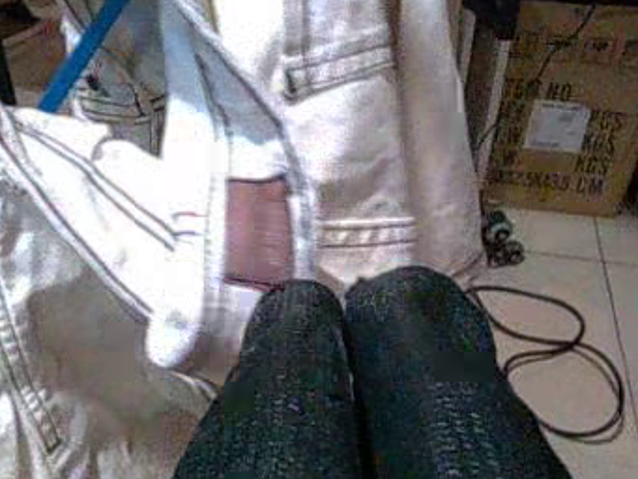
Query: The point at (558, 347) is how far from the camera, in metres? Number only.
Result: 1.145
Query: Guess how far the point at (595, 347) is from the lens. I need it in metres. Number only.
Result: 1.147
Query: distance from camera to the point at (42, 375), in metres? Number only.
Result: 0.351
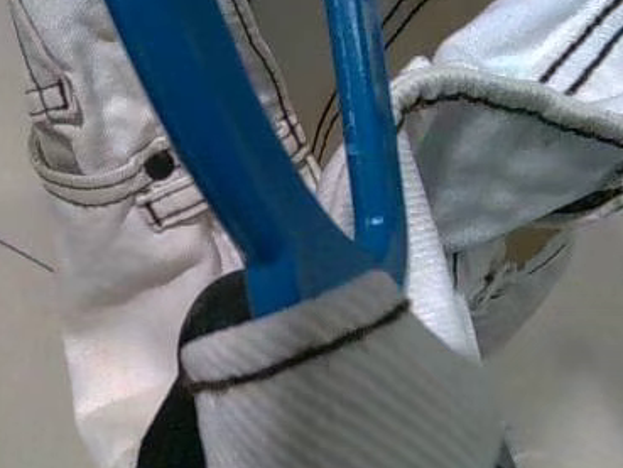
Query: The point at (541, 36) is how far from the camera, in metres? Number only.
Result: 0.137
Query: Guess how far the point at (446, 120) is from the lens. I need it in metres. Number only.
Result: 0.111
Query: distance from camera to the point at (605, 347), in metres? Number only.
Result: 0.659
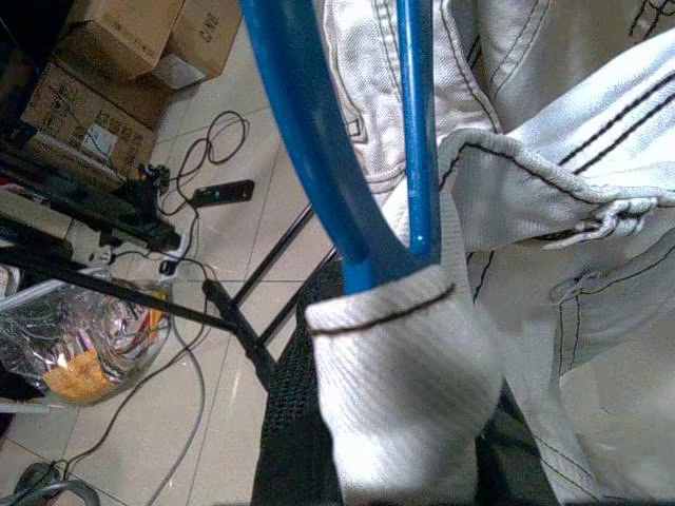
Query: The point at (308, 383) is how far from the camera, in metres? Number only.
Result: 0.068
Query: Guess how far the point at (211, 277) is from the lens. I need it in metres. Number only.
Result: 1.140
Query: distance from camera to the point at (641, 146), in metres? Number only.
Result: 0.099
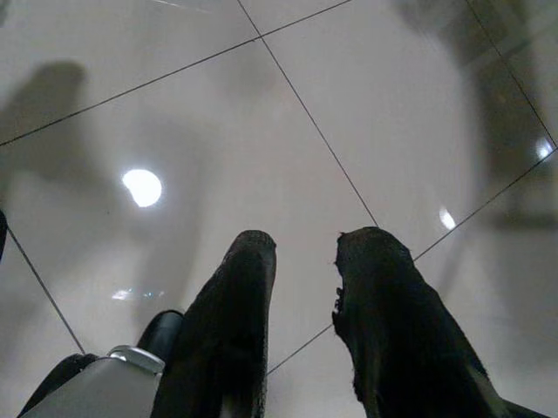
Query: The point at (187, 249) is how far from the camera, in metres? Number only.
Result: 0.635
Query: Guess how far the point at (249, 191) is from the lens. I need it in metres. Number only.
Result: 0.687
Query: distance from camera to the point at (137, 75), in metres? Number only.
Result: 0.672
